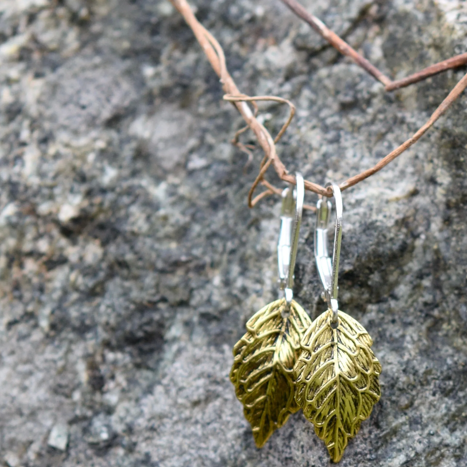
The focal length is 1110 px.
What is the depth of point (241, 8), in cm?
16.4
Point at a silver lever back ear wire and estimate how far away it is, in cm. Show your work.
Location: (322, 251)
Edges: (331, 185), (333, 326)
Apparent span = sqrt((333 - 331)**2 + (326 - 185)**2) = 141 px
Actual span ~ 1.8 cm
Depth = focal length * actual span / apparent span = 1110 * 1.8 / 141 = 14.2 cm
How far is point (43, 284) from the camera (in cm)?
15.4
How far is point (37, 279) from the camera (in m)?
0.15
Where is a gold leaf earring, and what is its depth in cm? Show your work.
Location: (334, 354)
Edges: (332, 184), (339, 457)
Apparent span = sqrt((339 - 332)**2 + (457 - 184)**2) = 273 px
Actual span ~ 3.3 cm
Depth = focal length * actual span / apparent span = 1110 * 3.3 / 273 = 13.4 cm
